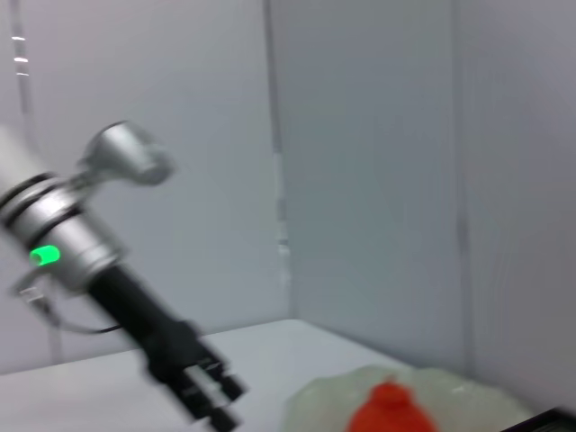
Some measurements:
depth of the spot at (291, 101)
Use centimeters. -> It's roughly 96.1 centimeters from the lens.
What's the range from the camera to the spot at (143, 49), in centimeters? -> Maybe 87.2 centimeters.
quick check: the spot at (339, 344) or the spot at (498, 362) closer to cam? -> Going with the spot at (498, 362).
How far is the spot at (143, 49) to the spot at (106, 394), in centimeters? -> About 52.1 centimeters apart.
